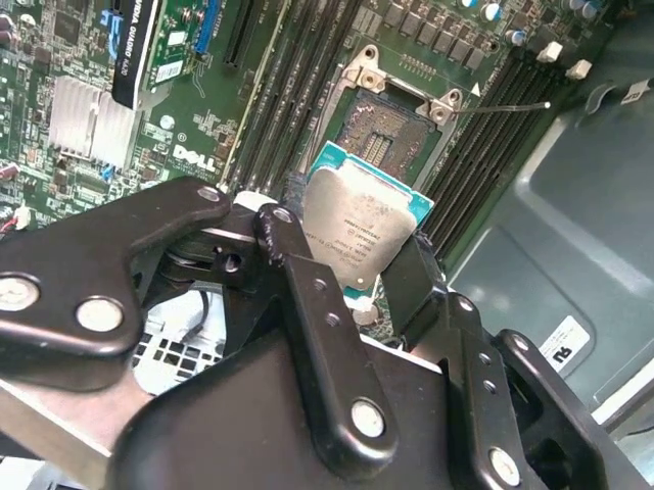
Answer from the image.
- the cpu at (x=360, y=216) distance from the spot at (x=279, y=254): 2 inches.
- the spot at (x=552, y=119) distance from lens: 10 inches.
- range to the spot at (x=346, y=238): 6 inches.
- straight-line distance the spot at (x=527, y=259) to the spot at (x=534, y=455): 6 inches.
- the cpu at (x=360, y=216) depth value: 6 inches.
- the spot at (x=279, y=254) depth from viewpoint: 4 inches.
